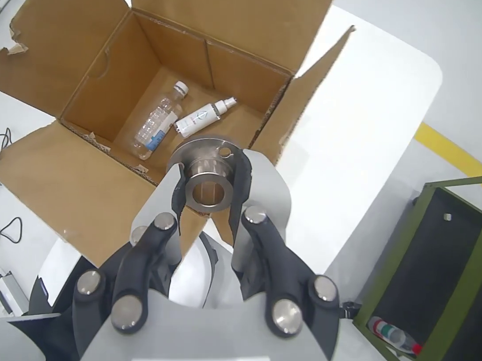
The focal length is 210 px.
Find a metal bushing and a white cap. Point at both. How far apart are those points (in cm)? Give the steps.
Metal bushing: pixel (206, 158), depth: about 13.1 cm
White cap: pixel (179, 85), depth: about 44.1 cm
Difference in the image plane: about 18.4 cm
Depth difference = 44.1 - 13.1 = 31.0 cm
Straight-line distance = sqrt(difference in the image plane^2 + depth difference^2) = sqrt(18.4^2 + 31.0^2) = 36.0 cm
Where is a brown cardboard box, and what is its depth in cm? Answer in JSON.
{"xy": [222, 19], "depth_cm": 28.8}
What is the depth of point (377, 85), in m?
0.42
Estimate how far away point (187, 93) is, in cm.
48.5
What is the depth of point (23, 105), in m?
1.30
